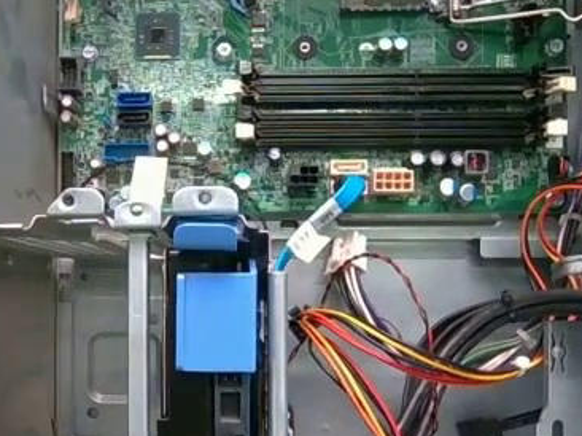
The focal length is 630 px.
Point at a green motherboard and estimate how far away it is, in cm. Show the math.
Pixel: (172, 27)
Edges: (64, 56), (566, 56)
Apparent span = 566 - 64 = 502 px
Real span: about 24.1 cm
Depth = focal length * real span / apparent span = 630 * 24.1 / 502 = 30.2 cm
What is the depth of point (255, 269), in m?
0.17
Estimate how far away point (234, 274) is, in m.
0.16
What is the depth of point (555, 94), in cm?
28.4
